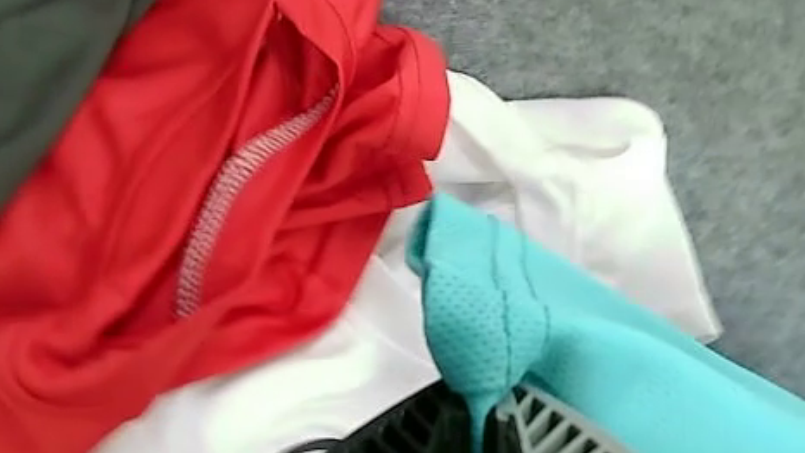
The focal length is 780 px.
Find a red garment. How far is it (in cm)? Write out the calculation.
Location: (201, 216)
Opposite edges: (48, 157), (325, 324)
Span in pixels = √((325 - 48)² + (324 - 157)²) = 323 px
Physical span ≈ 8.6 cm
Depth = focal length × physical span / span in pixels = 780 × 8.6 / 323 = 20.8 cm
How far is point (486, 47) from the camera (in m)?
0.29
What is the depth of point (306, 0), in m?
0.21
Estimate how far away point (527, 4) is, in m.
0.29
